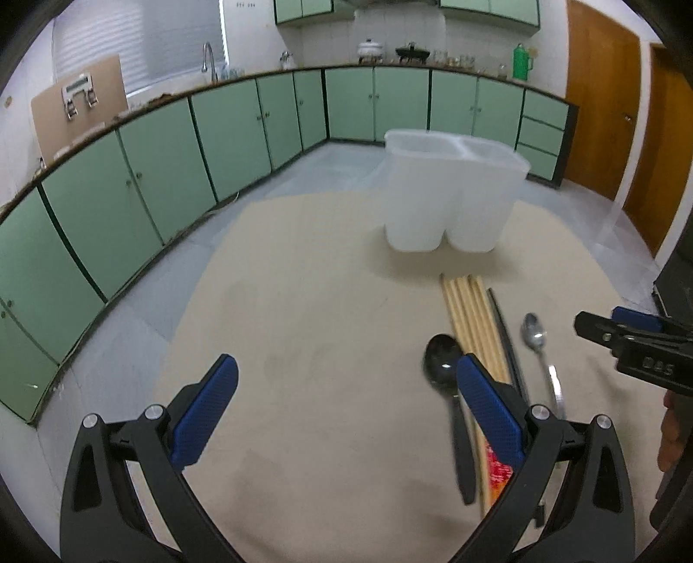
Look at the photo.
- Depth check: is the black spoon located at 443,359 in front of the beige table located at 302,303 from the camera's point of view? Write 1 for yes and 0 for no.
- 1
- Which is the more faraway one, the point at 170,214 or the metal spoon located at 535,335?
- It's the point at 170,214.
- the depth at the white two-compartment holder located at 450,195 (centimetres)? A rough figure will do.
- Roughly 24 cm.
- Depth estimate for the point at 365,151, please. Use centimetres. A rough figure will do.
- That's 203 cm.
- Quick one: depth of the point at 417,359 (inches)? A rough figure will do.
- Maybe 8 in.
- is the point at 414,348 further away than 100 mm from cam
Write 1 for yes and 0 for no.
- 1
